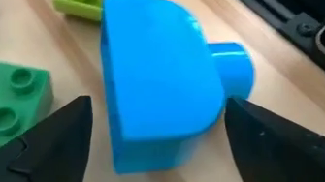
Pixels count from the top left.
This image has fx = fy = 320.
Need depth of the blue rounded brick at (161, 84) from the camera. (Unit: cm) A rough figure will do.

approx. 10 centimeters

